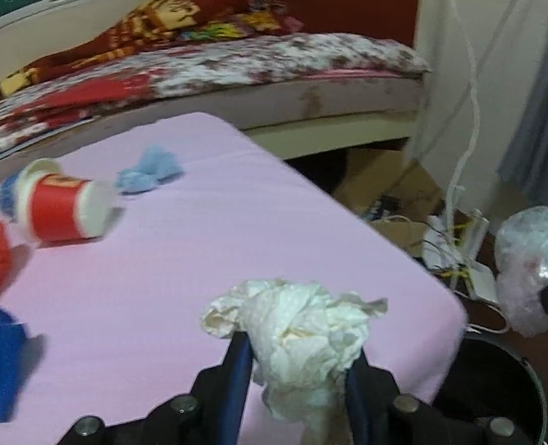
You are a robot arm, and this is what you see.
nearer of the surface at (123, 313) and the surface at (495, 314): the surface at (123, 313)
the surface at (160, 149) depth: 0.330 meters
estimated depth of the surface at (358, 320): 0.106 meters
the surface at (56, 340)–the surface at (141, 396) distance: 0.089 meters
